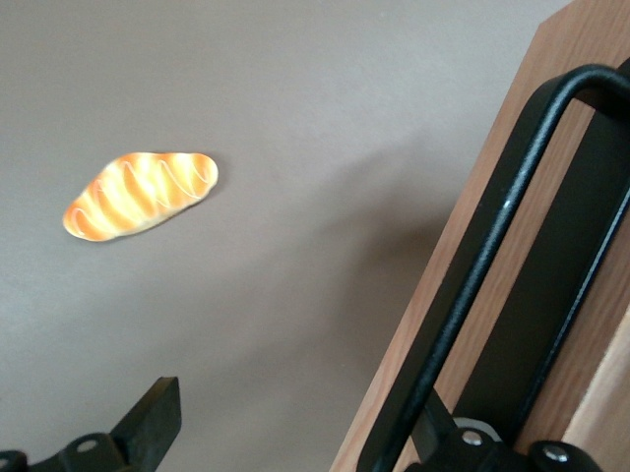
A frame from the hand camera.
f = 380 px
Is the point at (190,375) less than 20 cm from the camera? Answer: no
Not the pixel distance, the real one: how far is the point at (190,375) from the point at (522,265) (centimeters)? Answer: 32.1
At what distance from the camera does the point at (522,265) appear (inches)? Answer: 5.9
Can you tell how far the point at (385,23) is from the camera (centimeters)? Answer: 35.5
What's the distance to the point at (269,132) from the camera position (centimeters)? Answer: 35.2
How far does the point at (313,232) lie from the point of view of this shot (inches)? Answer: 14.5
